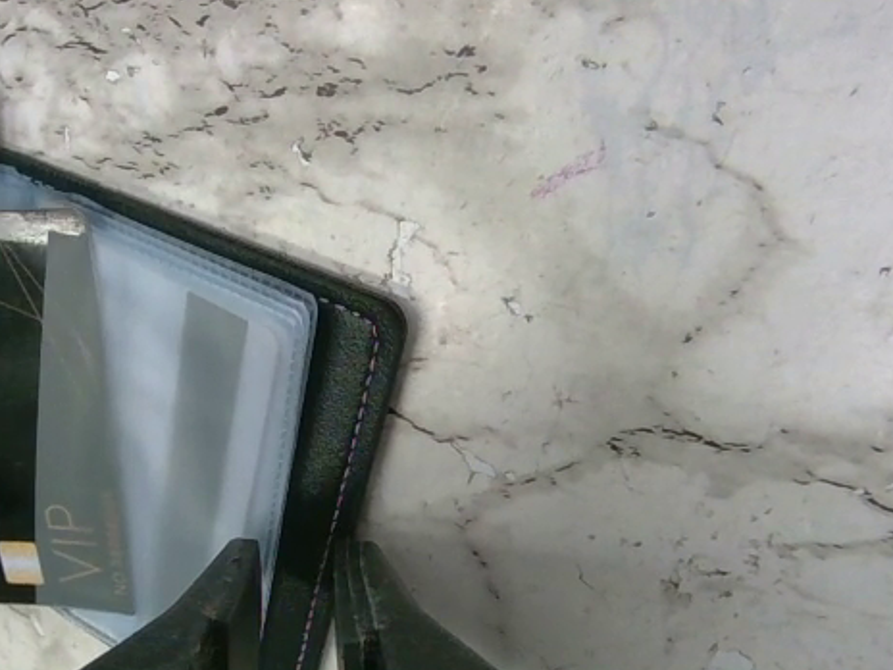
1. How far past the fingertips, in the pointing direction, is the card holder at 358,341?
0.016 metres
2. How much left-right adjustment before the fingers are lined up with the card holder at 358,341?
Right 0.010 metres
